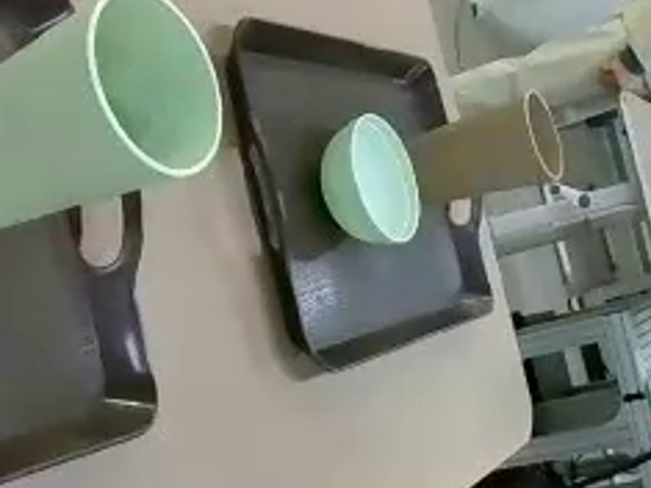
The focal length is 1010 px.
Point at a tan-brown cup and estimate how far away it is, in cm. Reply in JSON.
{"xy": [497, 148], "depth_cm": 90.0}
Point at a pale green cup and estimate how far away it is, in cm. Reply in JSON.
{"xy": [101, 112], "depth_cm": 38.3}
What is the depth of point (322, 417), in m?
0.78
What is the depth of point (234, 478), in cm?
66.7
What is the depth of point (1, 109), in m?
0.41
